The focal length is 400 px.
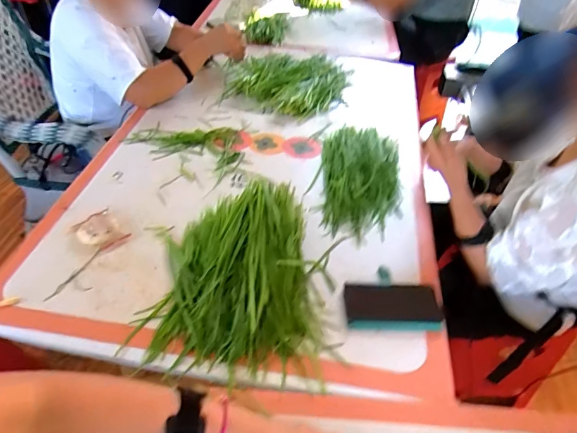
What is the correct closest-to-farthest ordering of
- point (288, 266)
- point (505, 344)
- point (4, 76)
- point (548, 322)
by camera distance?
point (288, 266) → point (548, 322) → point (505, 344) → point (4, 76)

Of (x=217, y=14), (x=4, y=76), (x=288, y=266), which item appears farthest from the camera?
(x=217, y=14)

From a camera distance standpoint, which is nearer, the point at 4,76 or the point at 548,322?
the point at 548,322

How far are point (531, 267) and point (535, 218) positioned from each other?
94 mm

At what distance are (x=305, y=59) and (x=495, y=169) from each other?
0.733 m

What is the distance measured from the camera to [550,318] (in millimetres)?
895

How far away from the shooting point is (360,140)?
1024mm

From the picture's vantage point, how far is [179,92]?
122.5 cm

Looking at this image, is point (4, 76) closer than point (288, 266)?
No

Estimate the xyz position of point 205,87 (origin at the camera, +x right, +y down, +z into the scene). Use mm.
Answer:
(-259, -401, 1260)

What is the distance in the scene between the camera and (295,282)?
0.705 meters

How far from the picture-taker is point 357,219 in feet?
2.866

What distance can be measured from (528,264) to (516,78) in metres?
1.050

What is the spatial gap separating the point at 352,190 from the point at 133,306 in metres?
0.504

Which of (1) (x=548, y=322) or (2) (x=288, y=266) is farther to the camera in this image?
(1) (x=548, y=322)

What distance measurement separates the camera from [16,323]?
2.222 ft

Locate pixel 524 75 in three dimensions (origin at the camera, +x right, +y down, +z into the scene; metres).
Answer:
(0.877, -0.524, 1.504)

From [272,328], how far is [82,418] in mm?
347

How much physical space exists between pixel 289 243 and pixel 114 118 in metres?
0.896

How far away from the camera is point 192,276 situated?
714 millimetres

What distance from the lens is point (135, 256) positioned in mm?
786

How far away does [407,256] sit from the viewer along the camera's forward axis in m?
0.815

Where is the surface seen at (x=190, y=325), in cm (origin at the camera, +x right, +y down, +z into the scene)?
(-16.1, 17.9, 66.5)
